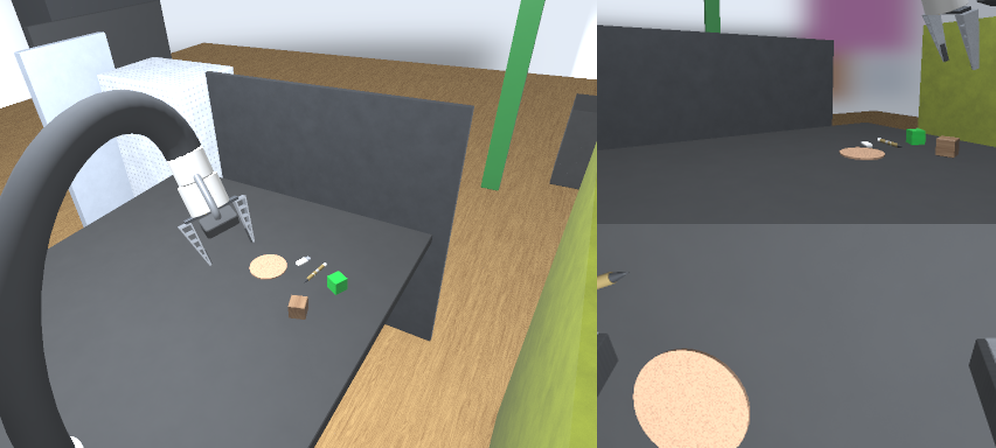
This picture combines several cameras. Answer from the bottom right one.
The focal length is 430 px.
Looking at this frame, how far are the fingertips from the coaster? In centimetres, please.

26.7cm.

